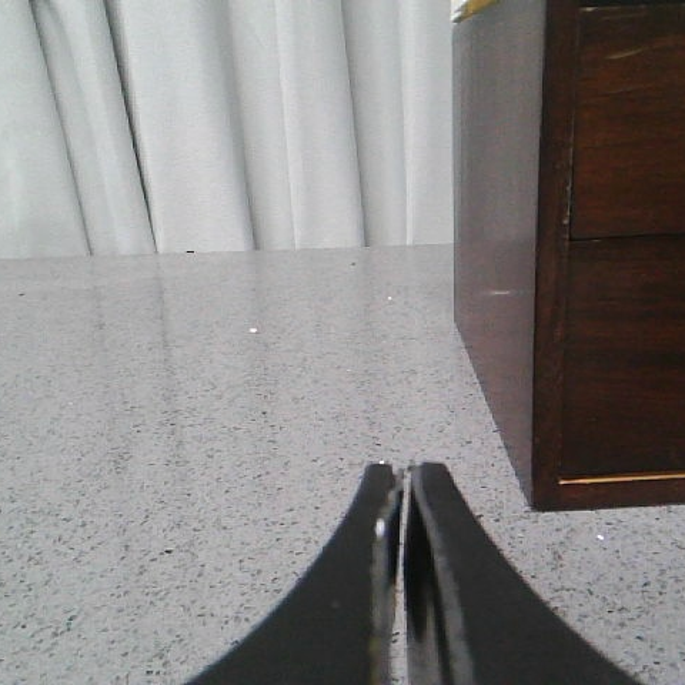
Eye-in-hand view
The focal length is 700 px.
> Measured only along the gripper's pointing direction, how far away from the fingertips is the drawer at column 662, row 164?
15.9 cm
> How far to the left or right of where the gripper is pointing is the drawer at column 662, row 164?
Right: 9.6 cm
